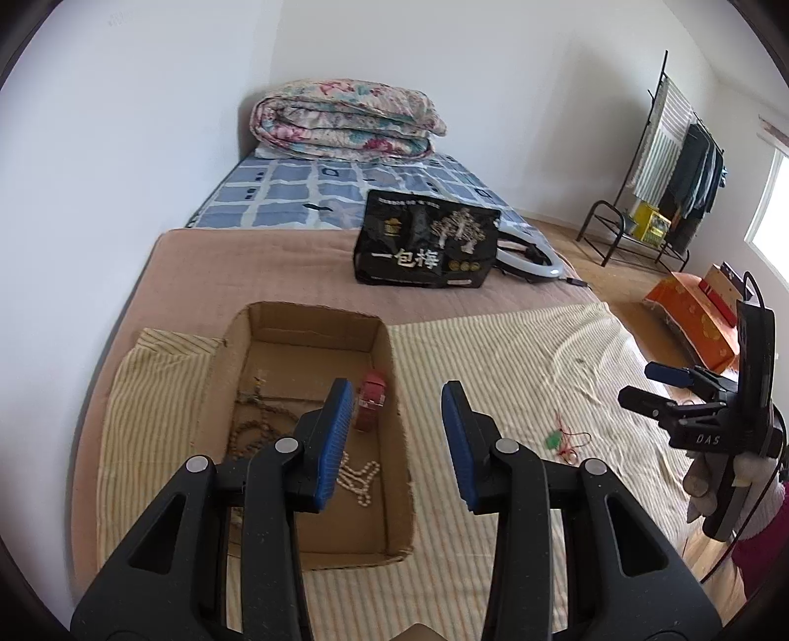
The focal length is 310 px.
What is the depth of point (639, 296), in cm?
152.3
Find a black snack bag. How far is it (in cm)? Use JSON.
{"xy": [423, 241], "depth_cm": 47.5}
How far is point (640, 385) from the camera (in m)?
0.43
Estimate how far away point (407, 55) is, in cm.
114.0
